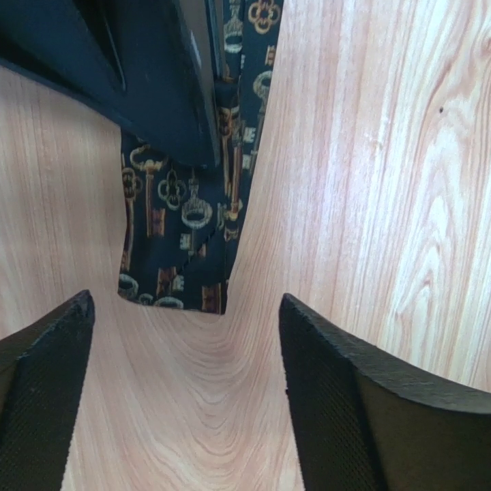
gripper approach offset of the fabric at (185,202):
1.2 inches
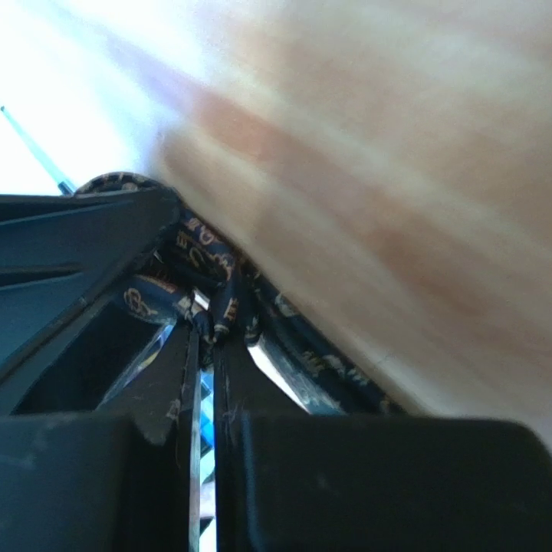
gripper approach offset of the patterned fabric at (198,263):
0.5 inches
